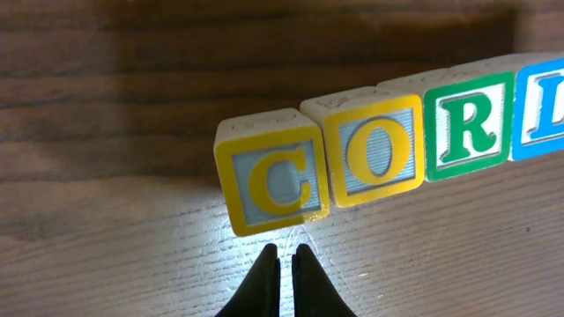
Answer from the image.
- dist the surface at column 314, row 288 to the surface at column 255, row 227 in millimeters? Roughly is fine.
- 27 mm
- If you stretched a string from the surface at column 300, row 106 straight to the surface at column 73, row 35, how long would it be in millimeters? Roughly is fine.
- 75 mm
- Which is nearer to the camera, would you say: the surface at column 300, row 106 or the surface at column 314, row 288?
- the surface at column 314, row 288
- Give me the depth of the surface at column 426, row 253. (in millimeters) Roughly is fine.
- 139 mm
